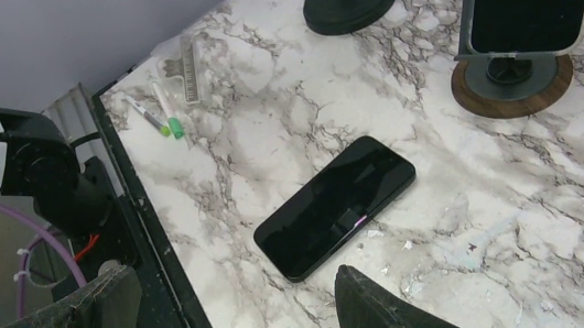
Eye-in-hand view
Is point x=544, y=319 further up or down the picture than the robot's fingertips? Point x=544, y=319 is further down in the picture.
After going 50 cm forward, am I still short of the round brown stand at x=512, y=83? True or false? false
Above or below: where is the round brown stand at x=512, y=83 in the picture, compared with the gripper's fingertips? The round brown stand at x=512, y=83 appears above the gripper's fingertips in the picture.
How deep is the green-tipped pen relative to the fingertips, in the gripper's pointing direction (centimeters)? That'd be 35.4 cm.
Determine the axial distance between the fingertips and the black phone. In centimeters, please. 17.3 cm or so.
